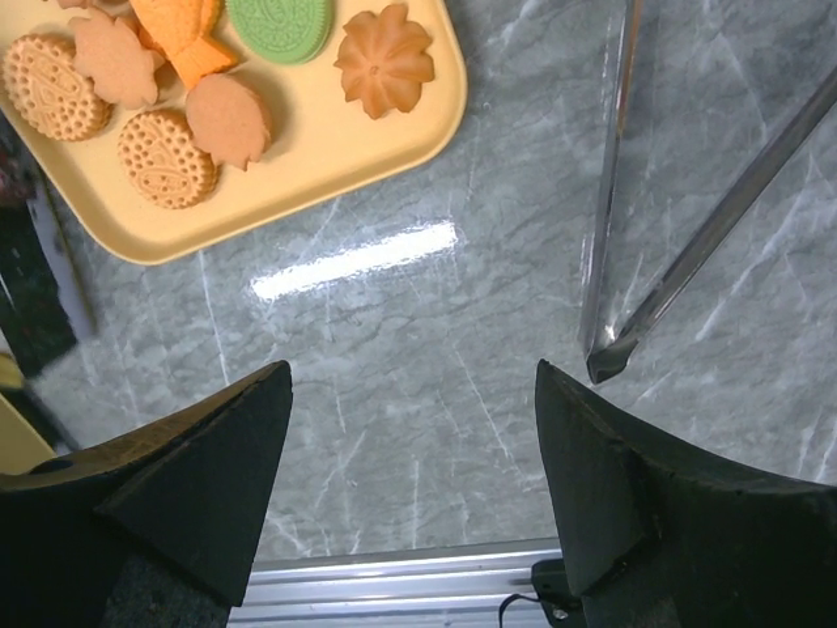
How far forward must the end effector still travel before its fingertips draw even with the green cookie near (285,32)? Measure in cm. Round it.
Around 15 centimetres to go.
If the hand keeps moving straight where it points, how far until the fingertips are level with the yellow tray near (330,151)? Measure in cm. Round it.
Still 13 centimetres.
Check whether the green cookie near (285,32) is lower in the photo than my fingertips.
No.
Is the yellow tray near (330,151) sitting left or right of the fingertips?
I'd say left.
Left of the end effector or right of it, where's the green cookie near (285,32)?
Going by the photo, left.
